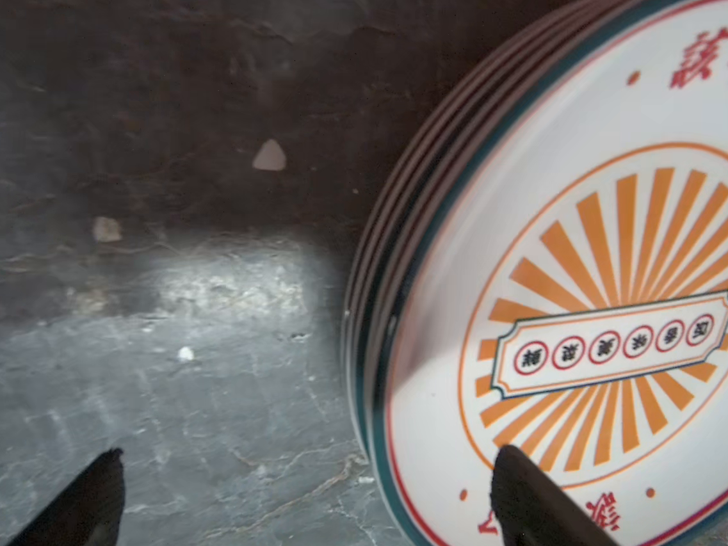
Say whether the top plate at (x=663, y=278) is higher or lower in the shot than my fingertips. higher
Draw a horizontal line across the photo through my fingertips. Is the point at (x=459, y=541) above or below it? below
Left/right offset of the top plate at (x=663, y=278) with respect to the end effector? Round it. 11 centimeters right
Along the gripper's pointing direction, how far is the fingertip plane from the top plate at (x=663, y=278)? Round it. 5 centimeters
